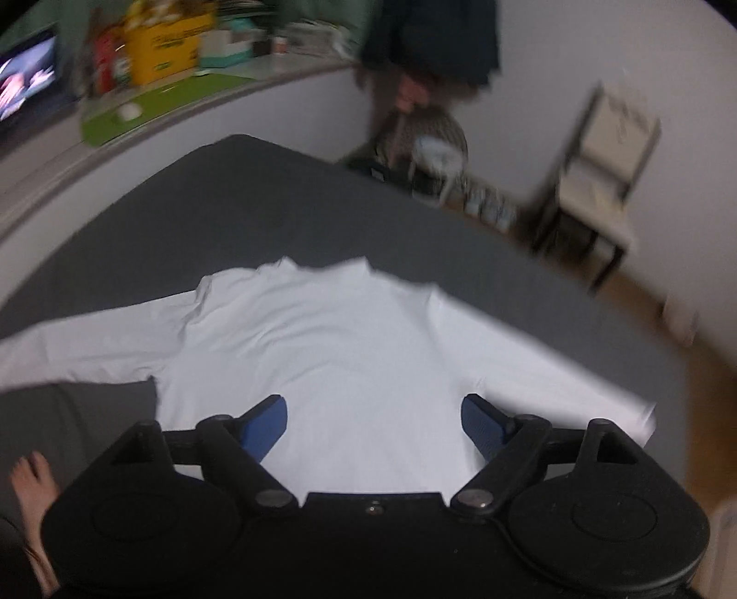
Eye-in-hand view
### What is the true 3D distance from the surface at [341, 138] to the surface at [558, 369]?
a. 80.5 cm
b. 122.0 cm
b. 122.0 cm

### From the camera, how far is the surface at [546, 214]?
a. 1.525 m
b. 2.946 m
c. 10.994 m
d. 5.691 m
a. 1.525 m

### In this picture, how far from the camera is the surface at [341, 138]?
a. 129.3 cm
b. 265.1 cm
a. 129.3 cm

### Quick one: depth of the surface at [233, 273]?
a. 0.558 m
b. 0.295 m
a. 0.558 m

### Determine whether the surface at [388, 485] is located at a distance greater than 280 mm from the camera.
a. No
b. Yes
b. Yes

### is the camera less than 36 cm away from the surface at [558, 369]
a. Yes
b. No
b. No

